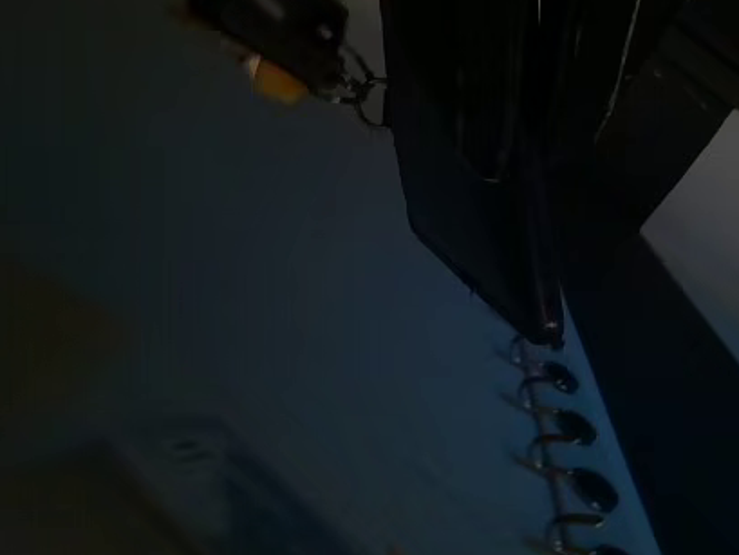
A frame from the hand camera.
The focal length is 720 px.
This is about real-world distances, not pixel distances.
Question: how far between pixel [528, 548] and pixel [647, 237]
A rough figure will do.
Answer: Roughly 80 cm.

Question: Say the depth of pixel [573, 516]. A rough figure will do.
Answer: Roughly 25 cm.

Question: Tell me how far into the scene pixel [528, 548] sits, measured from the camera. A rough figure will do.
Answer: Roughly 22 cm.

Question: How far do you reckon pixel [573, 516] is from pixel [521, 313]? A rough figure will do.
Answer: Roughly 18 cm.

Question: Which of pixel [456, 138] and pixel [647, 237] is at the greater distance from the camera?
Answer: Pixel [647, 237].

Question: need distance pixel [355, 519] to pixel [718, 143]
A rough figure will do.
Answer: Roughly 88 cm.

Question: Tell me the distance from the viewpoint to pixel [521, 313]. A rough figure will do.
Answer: Roughly 10 cm.

